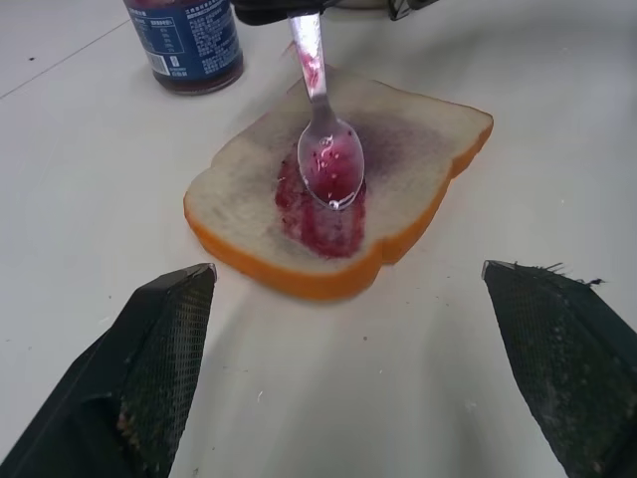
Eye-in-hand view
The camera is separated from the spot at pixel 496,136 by 20.2 centimeters.
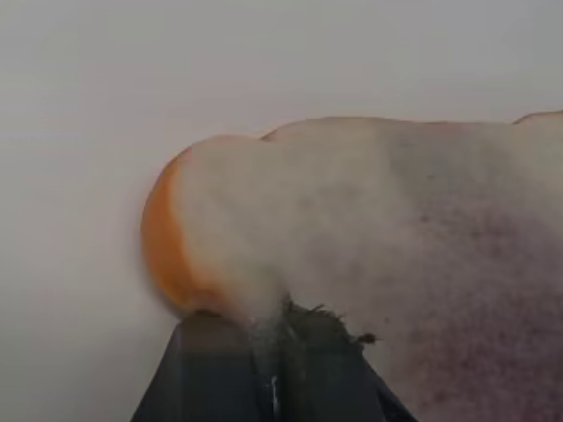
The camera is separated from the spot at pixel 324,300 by 10.0 centimeters.
